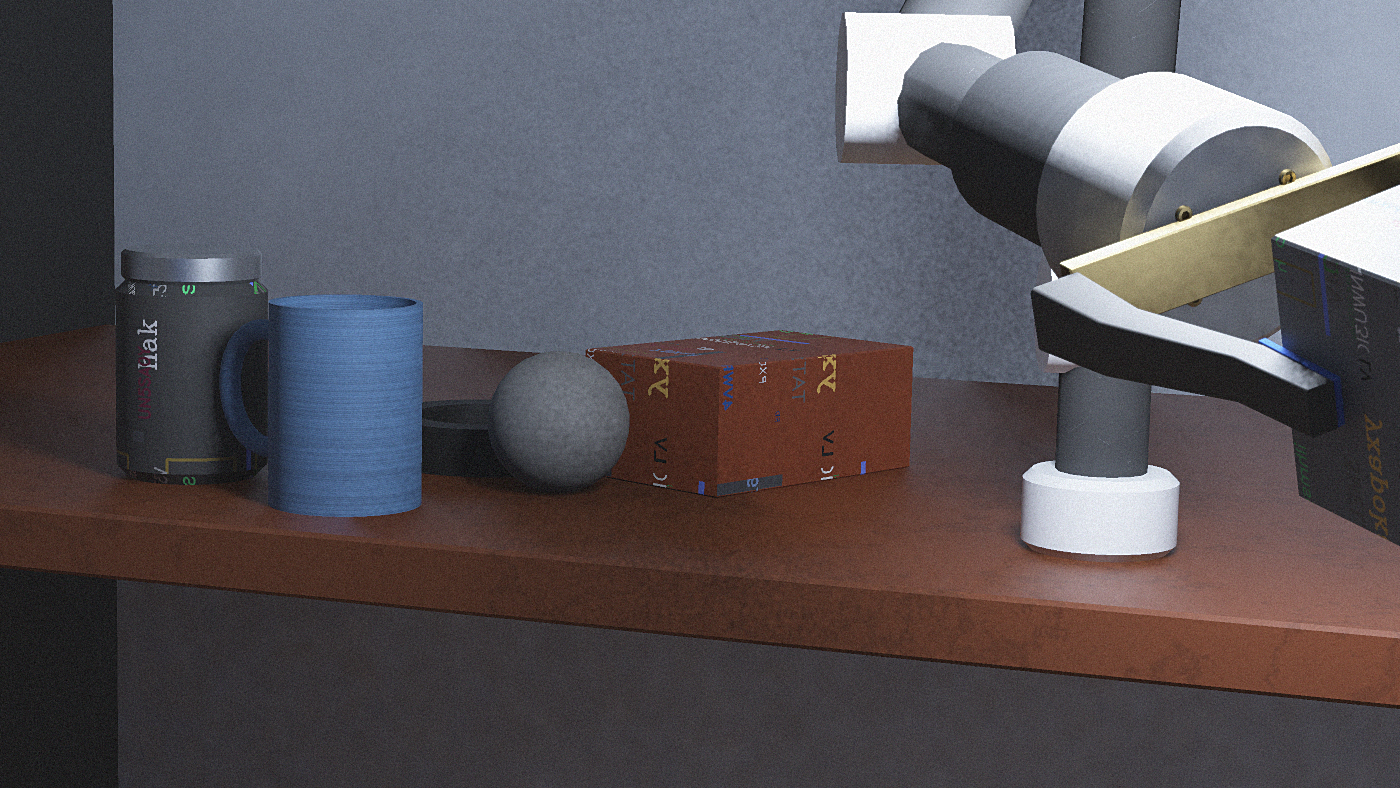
Query: the camera and the jar seen at (183, 361) less than 3 m apart?
Result: yes
Query: need distance the mug seen at (335, 403) to the box seen at (760, 410)
(in metres)
Result: 0.21 m or so.
Query: Can you estimate how far the ball seen at (558, 422) is from the jar seen at (183, 361), in metres?
Result: Looks like 0.18 m.
Query: Find the distance between the spot at (813, 354) and the camera. (in metres)
Result: Estimated at 1.33 m.
Query: Judge whether the mug seen at (335, 403) lies more than 0.5 m away from the camera.
Result: yes
